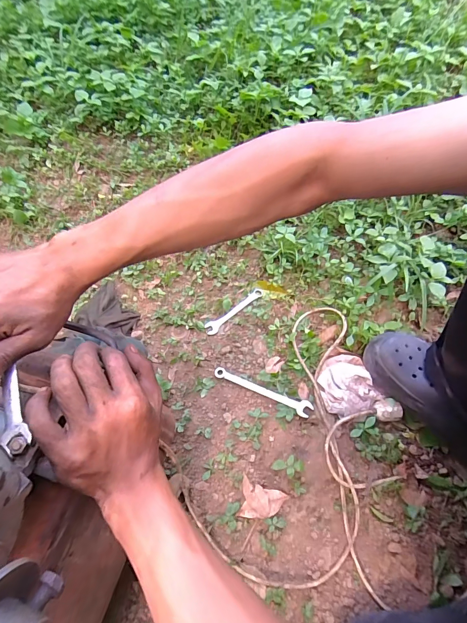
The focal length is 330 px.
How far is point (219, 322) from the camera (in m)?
0.692
